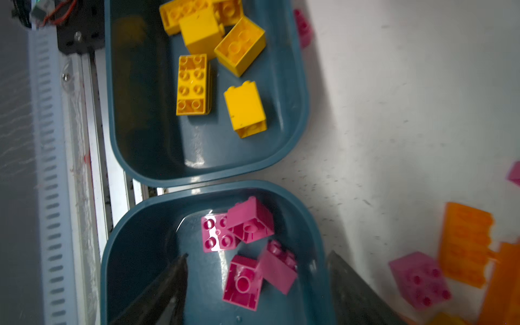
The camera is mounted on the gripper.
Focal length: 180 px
**Is the pink square brick at (219,239) too far for the gripper's fingertips, given they can travel 60 mm at most? (yes/no)**
yes

**What lateral direction in this image must the pink lego at (416,270) travel to become aligned with the gripper?**
left

